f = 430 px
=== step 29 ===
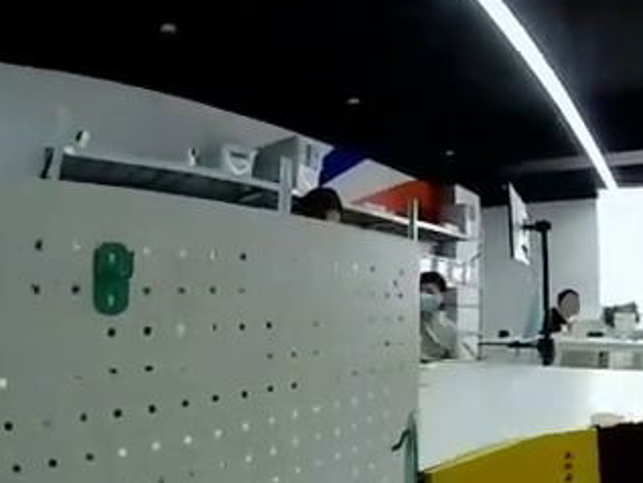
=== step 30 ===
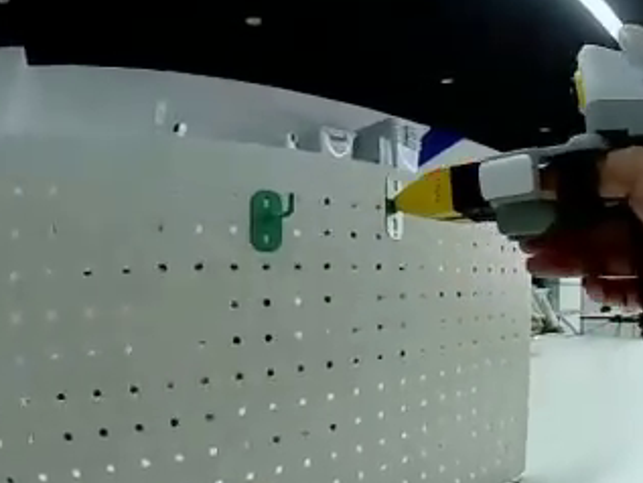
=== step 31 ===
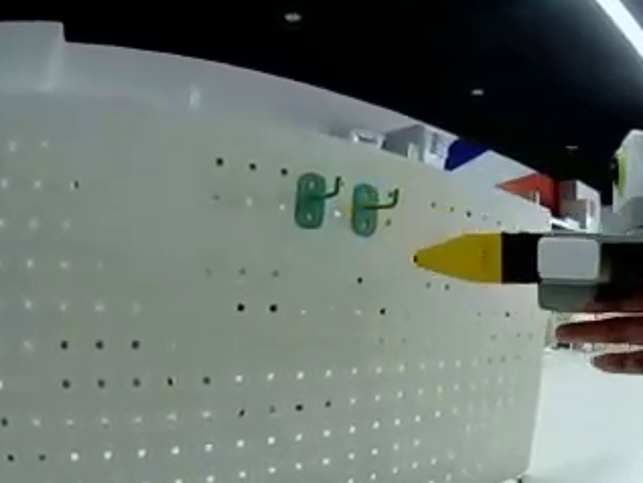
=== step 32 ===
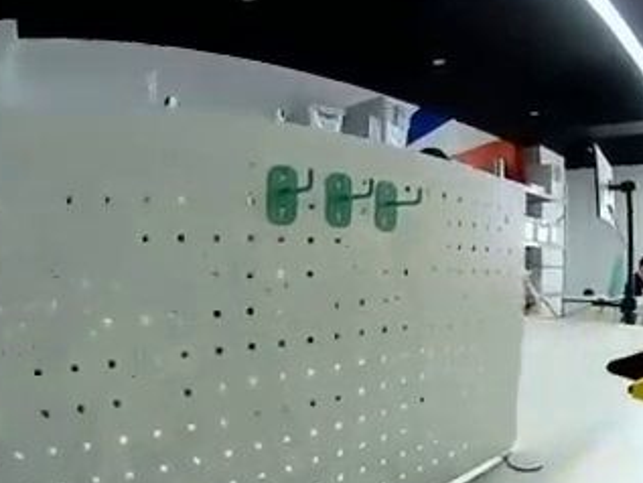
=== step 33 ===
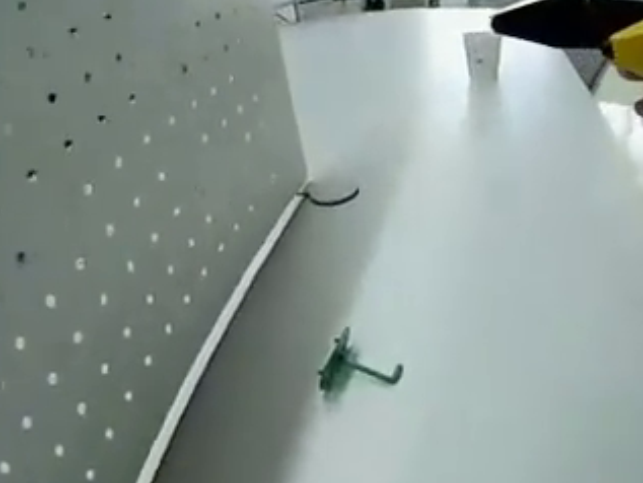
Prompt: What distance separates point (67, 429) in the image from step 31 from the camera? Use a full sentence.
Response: Point (67, 429) in the image from step 31 sits 0.8 feet from the camera.

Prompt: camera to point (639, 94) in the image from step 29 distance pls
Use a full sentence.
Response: Point (639, 94) in the image from step 29 lies at roughly 9.6 feet from the camera.

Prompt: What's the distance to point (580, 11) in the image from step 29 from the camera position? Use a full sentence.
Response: Seen from the camera, point (580, 11) in the image from step 29 lies at a depth of 7.1 feet.

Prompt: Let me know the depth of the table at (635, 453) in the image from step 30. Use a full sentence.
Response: Relative to the camera, the table at (635, 453) in the image from step 30 sits at a depth of 1.5 feet.

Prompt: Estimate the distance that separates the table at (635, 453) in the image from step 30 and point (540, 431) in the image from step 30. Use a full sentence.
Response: A straight line from the table at (635, 453) in the image from step 30 to point (540, 431) in the image from step 30 would be 0.6 feet long.

